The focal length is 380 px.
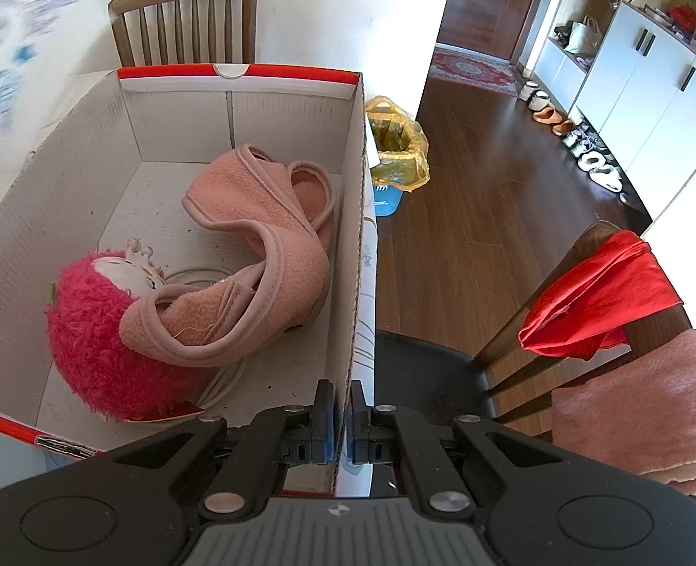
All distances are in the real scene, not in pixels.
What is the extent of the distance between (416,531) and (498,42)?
3141 millimetres

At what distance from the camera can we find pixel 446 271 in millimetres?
1238

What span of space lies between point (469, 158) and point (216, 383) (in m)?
1.672

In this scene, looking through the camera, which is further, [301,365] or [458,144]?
[458,144]

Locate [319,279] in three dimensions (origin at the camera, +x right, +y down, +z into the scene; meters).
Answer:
(-0.015, -0.002, 0.198)

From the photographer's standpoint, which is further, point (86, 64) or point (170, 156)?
point (86, 64)

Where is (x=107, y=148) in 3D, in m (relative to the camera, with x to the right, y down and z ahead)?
(-0.198, -0.114, 0.258)

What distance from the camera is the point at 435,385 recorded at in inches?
24.04

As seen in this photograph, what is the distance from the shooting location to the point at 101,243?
0.269 metres

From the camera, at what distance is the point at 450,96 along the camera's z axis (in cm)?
195.2

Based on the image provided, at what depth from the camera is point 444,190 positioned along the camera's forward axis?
4.812 feet

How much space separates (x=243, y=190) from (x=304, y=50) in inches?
41.63

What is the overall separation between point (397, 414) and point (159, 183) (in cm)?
31.3

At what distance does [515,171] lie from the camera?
1.630 meters

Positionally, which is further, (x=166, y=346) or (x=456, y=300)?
(x=456, y=300)

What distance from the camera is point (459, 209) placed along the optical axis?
55.84 inches

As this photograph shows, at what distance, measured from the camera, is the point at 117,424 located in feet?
0.588

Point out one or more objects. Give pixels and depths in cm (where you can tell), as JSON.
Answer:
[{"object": "pink towel", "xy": [644, 413], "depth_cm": 27.1}, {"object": "pink furry plush toy", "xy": [101, 336], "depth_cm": 14.5}, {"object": "pink fleece slipper", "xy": [260, 274], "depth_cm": 16.6}, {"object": "white cord", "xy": [224, 382]}, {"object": "red cloth", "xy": [603, 300], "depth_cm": 34.5}]
